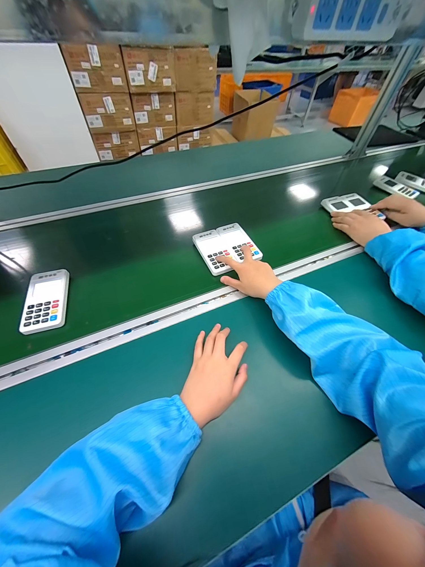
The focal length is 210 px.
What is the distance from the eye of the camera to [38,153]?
4.174 feet

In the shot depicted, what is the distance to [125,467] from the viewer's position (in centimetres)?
23.8

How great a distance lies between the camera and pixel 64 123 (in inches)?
48.83

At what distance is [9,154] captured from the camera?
120.0cm

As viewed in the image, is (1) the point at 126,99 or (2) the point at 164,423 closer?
(2) the point at 164,423

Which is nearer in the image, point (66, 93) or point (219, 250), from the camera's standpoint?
point (219, 250)

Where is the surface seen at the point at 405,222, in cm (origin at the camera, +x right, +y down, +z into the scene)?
(56.2, -17.9, 60.6)

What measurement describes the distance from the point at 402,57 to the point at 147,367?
128.6 centimetres

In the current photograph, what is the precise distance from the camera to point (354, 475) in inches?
25.06

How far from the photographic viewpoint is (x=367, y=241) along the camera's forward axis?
53.3 cm

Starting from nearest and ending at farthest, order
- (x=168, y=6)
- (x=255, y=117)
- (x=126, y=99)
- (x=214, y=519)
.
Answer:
(x=168, y=6) → (x=214, y=519) → (x=126, y=99) → (x=255, y=117)

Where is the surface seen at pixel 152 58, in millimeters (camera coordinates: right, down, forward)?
(-335, -1256, 1161)

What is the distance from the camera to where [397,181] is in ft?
2.500

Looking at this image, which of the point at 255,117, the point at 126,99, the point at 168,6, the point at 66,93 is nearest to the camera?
the point at 168,6

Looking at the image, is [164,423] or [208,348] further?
[208,348]

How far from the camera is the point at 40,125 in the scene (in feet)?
3.916

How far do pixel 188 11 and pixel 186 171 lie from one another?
3.181ft

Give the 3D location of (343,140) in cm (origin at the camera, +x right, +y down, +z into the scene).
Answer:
(67.8, -73.9, 108.0)

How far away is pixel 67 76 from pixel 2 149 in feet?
1.748

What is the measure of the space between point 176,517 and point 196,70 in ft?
6.283

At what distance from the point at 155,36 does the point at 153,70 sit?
1.333m

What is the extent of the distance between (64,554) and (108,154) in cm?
178.5

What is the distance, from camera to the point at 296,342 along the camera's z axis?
0.347 m
